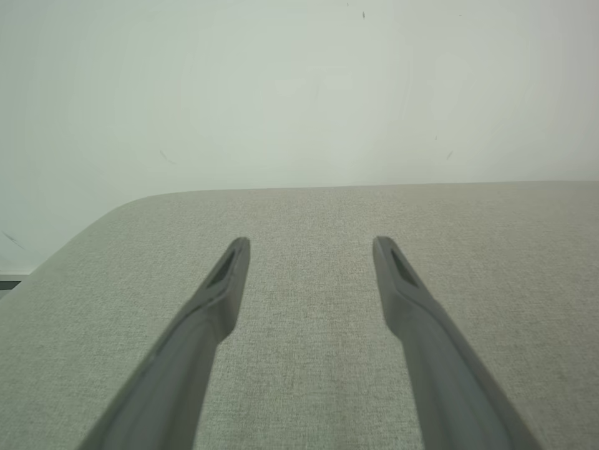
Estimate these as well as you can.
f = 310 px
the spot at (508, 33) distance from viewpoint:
20.6 inches
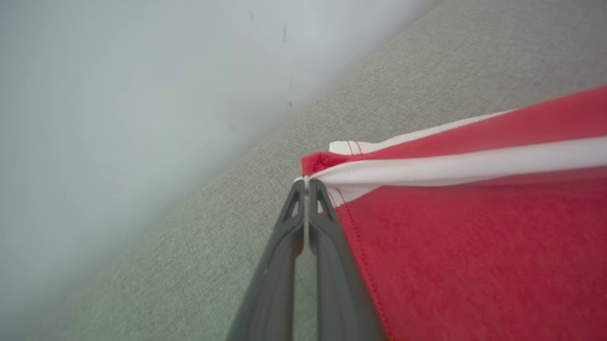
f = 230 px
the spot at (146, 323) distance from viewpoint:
5.2 inches
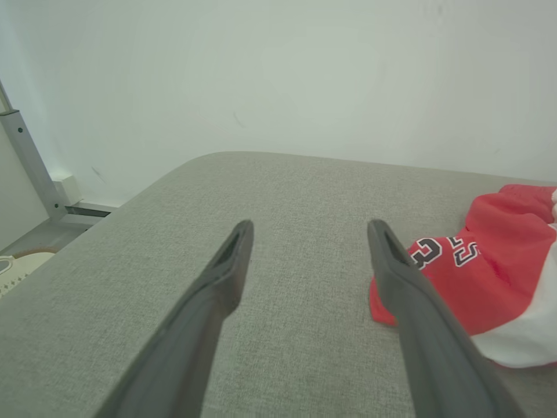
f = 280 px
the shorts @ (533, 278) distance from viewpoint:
6.1 inches
